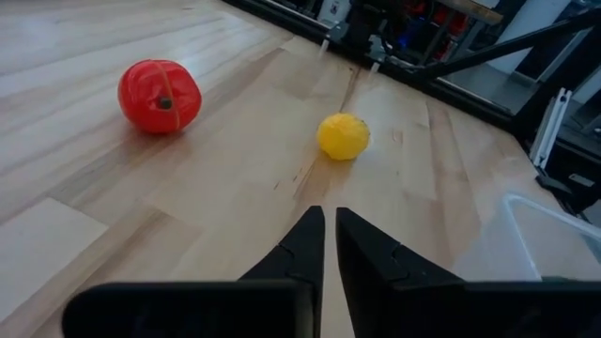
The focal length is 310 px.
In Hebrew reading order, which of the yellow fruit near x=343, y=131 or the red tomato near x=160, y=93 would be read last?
the red tomato
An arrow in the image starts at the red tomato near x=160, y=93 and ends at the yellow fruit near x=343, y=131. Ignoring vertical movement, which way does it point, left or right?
right
